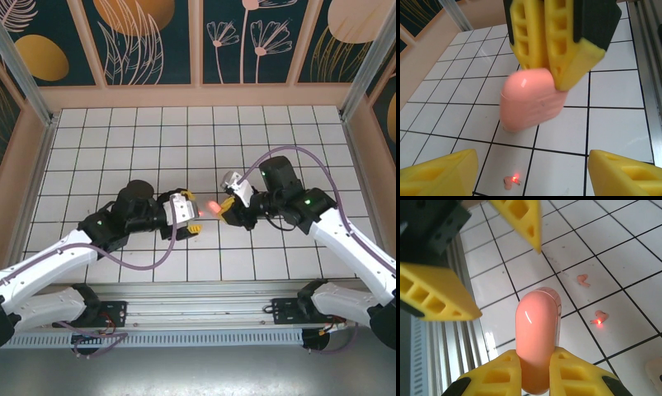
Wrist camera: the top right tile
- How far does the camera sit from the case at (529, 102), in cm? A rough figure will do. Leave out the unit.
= 10
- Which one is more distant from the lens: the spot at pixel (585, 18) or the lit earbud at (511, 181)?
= lit earbud at (511, 181)
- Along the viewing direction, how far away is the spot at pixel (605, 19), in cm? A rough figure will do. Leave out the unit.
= 10
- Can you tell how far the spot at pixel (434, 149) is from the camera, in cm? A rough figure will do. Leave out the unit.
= 40
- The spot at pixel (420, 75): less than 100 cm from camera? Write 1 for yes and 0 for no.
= 1
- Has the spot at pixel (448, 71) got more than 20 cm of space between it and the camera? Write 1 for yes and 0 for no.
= 1
